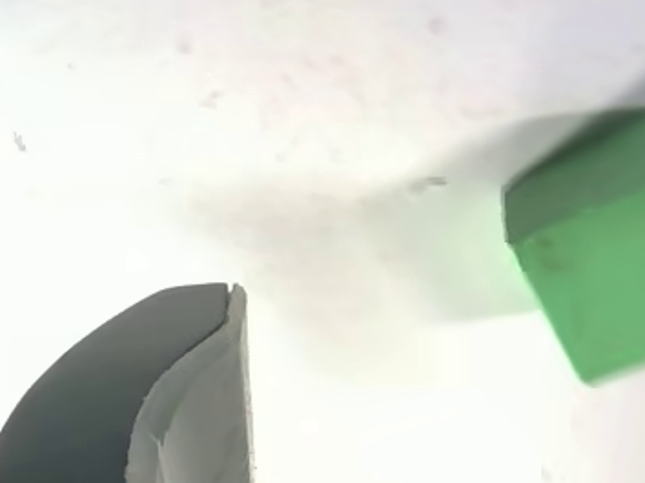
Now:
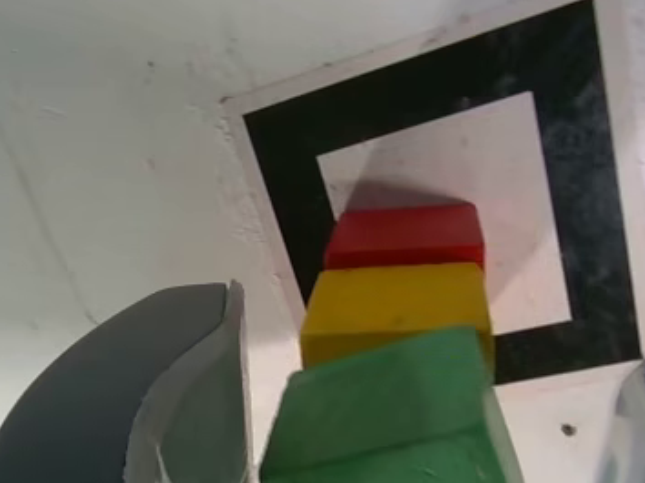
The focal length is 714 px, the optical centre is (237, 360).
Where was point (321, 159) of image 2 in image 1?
out of view
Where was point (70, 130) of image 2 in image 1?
out of view
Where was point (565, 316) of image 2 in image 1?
out of view
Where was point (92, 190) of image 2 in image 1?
out of view
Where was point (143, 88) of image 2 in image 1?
out of view
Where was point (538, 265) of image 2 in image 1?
out of view
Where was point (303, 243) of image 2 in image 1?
out of view
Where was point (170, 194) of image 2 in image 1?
out of view
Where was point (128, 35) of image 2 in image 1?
out of view
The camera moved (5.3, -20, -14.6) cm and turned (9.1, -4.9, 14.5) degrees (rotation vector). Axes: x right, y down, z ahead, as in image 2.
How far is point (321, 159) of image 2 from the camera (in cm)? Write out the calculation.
Same point in image 1: out of view, so can't triangulate
Depth by eye ≈ 21.5 cm
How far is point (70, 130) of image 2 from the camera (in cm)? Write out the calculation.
Same point in image 1: out of view, so can't triangulate
Depth by eye ≈ 22.9 cm
